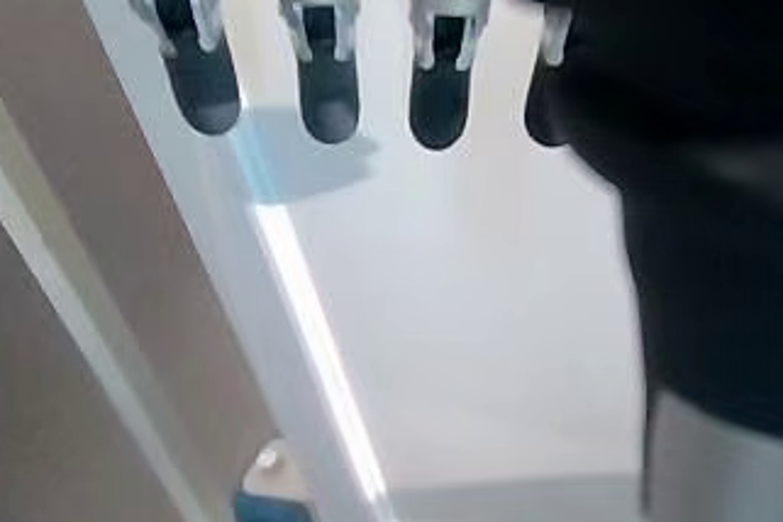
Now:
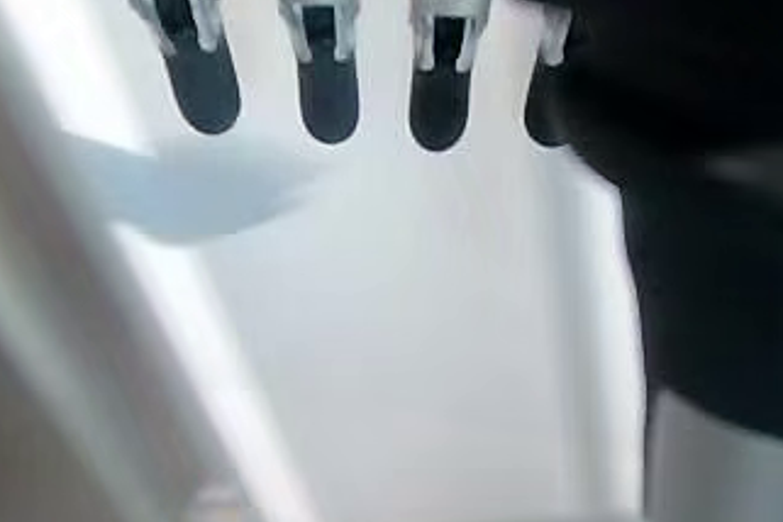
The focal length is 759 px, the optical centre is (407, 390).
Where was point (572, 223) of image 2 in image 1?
hidden
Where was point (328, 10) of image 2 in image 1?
on the gripper
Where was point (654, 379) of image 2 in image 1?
on the gripper
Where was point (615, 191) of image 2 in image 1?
on the gripper
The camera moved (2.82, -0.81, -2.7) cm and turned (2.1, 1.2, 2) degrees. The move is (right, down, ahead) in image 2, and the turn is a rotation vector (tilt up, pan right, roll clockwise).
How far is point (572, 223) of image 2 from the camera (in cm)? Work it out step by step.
Match in image 1: hidden, so can't triangulate
Depth ≈ 18.6 cm
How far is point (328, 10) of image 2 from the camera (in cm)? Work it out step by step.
Match in image 1: it moves with the camera, so can't triangulate
Depth ≈ 14.6 cm
